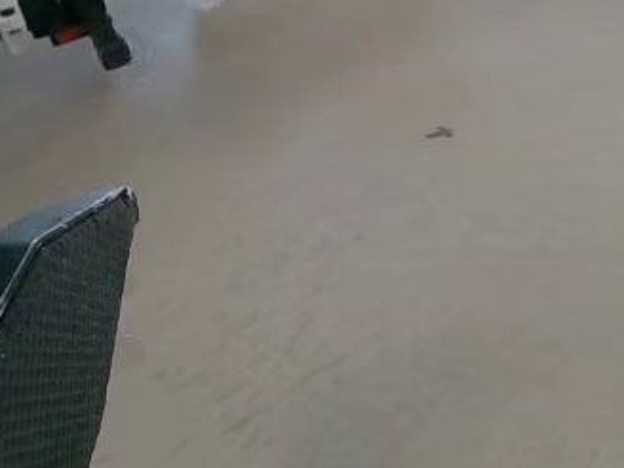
Operator: Please identify which of the spot at (366, 44) and the spot at (543, 341) is nearest the camera.
Robot: the spot at (543, 341)
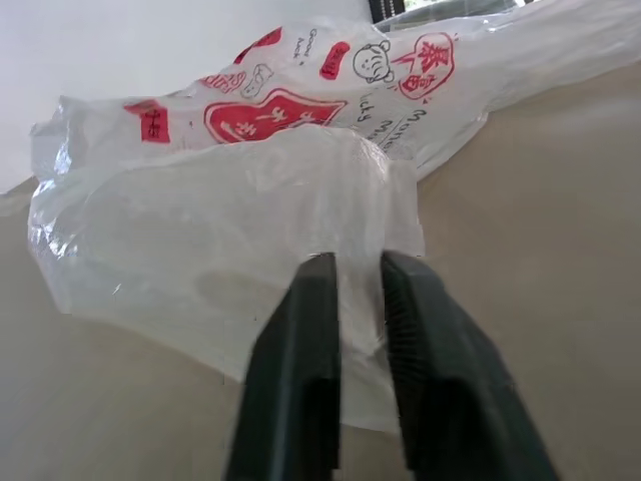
Operator: Please identify which of the spot at (527, 92) and the spot at (453, 312) is nearest the camera.
Robot: the spot at (453, 312)
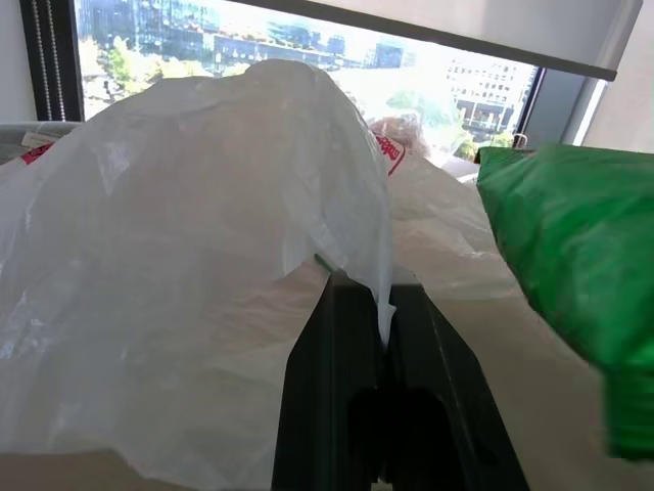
Operator: Please identify which of the spot at (441, 149) and the spot at (301, 339) is nearest the camera.
Robot: the spot at (301, 339)
